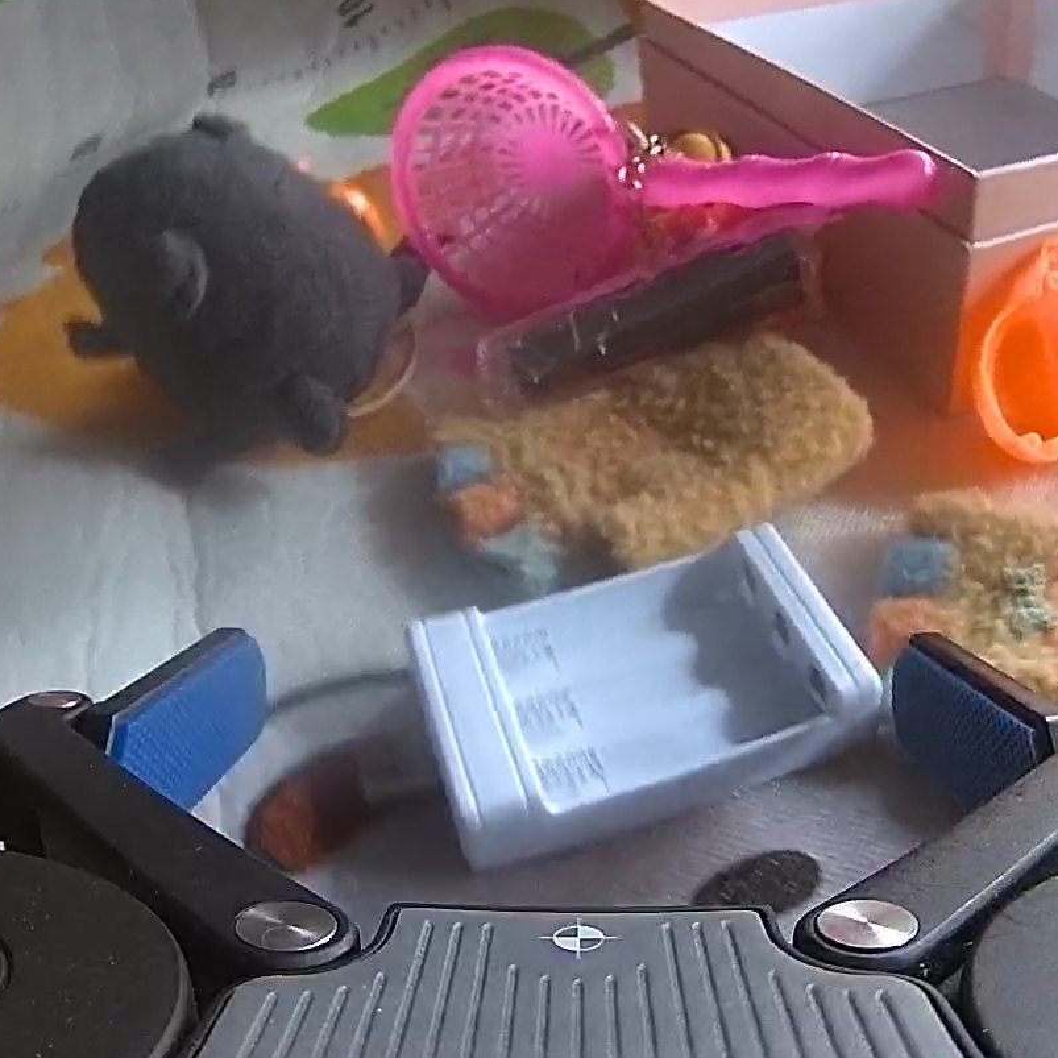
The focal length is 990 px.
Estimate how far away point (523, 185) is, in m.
0.290
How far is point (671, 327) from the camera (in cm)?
23.5
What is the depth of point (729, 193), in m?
0.243
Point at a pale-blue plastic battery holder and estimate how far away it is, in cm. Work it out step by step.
Position in the image: (637, 697)
Edges: (430, 752), (850, 637)
Size in the image = sqrt((850 - 430)^2 + (752 - 637)^2) = 435 px
Actual size ≈ 7.4 cm
Depth = focal length * actual size / size in the image = 990 * 7.4 / 435 = 16.8 cm
